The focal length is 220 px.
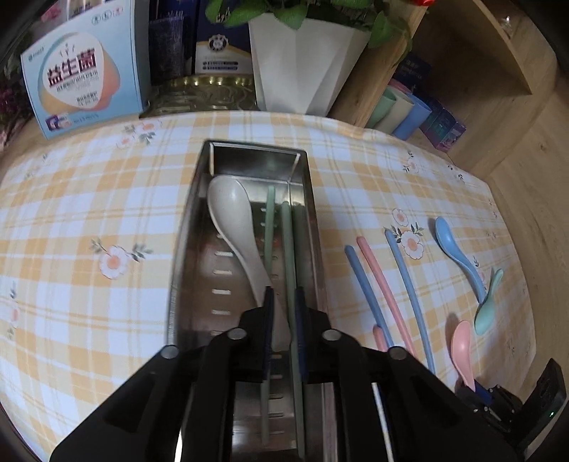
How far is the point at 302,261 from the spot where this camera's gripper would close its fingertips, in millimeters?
37

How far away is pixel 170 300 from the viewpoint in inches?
4.32

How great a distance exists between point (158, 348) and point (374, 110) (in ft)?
1.353

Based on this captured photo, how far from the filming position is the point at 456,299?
0.207 metres

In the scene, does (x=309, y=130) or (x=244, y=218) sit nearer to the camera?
(x=244, y=218)

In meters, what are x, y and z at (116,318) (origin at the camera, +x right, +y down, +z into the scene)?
(-0.129, 0.064, 0.125)

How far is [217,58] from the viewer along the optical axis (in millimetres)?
360

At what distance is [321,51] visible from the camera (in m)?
0.187

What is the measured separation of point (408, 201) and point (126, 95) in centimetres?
48.0

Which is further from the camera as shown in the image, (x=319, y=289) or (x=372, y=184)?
(x=372, y=184)

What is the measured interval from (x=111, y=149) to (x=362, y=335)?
34.9 cm

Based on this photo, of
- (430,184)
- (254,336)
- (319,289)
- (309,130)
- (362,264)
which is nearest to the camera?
(254,336)

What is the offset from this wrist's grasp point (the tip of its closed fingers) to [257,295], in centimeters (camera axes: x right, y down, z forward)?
(-1.7, 0.6, 1.5)

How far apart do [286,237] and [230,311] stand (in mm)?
79

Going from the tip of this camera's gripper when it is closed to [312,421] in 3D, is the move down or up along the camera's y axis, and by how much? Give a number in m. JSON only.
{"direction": "down", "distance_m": 0.092}

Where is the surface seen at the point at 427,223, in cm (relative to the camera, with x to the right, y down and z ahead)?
(20.2, -1.8, 25.7)

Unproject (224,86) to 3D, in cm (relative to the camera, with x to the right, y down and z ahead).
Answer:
(-12.1, -30.8, 36.2)

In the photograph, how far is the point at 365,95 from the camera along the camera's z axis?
255 millimetres

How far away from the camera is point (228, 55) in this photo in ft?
1.180

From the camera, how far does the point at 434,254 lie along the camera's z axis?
23.1 cm

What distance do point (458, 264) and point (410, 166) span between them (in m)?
0.181

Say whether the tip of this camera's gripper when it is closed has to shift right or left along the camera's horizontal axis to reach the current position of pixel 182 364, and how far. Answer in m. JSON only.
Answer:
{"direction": "left", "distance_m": 0.034}

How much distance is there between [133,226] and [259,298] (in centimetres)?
13.1

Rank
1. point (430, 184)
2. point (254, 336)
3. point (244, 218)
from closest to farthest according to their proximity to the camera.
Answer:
point (254, 336), point (244, 218), point (430, 184)

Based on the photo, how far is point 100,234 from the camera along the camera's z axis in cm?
15.1

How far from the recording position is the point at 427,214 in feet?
0.875

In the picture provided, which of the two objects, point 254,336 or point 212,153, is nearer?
point 254,336
